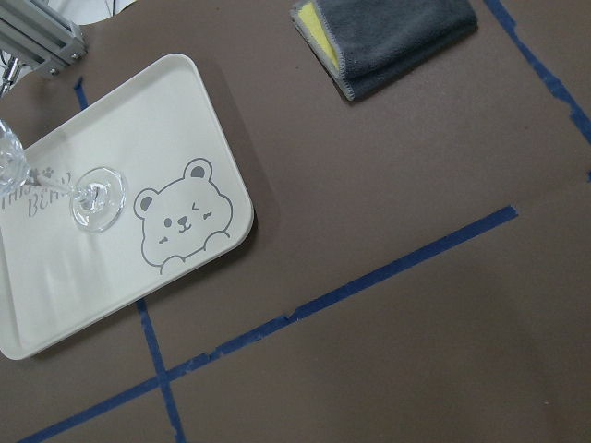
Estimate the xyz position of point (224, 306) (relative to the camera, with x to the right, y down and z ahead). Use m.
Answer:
(-0.063, 0.076, 0.375)

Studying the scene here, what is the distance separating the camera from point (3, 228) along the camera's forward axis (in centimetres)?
48.6

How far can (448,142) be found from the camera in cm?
34.1

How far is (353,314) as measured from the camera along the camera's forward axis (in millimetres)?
337

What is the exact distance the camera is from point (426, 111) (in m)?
0.352

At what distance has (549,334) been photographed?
0.291 meters

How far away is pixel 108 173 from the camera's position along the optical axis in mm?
447

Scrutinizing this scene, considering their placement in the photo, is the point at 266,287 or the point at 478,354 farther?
the point at 266,287

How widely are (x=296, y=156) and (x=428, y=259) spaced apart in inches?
5.68

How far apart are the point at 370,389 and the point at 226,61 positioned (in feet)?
1.092

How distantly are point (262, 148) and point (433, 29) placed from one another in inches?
6.91

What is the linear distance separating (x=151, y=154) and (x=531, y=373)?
0.381 meters

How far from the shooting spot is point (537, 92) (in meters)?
0.326

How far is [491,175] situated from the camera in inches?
12.77

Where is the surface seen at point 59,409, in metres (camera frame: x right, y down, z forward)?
(-0.229, 0.183, 0.411)

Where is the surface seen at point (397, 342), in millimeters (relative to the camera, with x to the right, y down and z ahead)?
(76, 93, 322)

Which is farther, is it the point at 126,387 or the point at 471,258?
the point at 126,387

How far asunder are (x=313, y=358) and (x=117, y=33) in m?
0.419

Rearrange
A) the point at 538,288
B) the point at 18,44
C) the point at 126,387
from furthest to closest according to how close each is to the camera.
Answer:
the point at 18,44 > the point at 126,387 > the point at 538,288

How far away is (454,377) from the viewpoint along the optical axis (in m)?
0.305

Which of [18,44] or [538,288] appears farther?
[18,44]

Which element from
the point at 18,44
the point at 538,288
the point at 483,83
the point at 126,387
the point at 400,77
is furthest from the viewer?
the point at 18,44

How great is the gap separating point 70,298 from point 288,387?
246 mm
